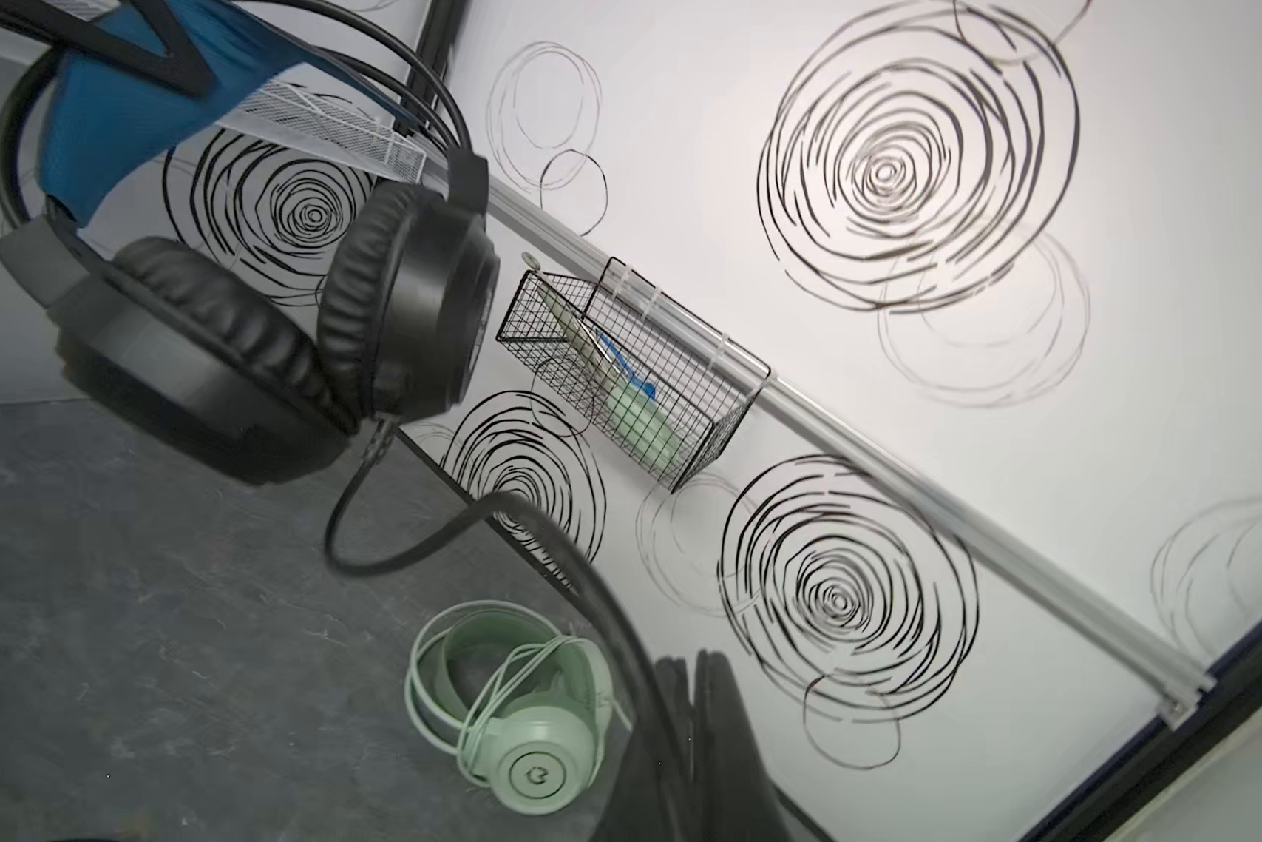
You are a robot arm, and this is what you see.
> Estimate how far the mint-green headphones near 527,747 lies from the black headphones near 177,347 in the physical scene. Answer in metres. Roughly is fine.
About 0.42 m.
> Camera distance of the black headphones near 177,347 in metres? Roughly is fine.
Roughly 0.16 m.
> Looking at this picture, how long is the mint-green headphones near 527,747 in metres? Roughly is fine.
Around 0.24 m long.
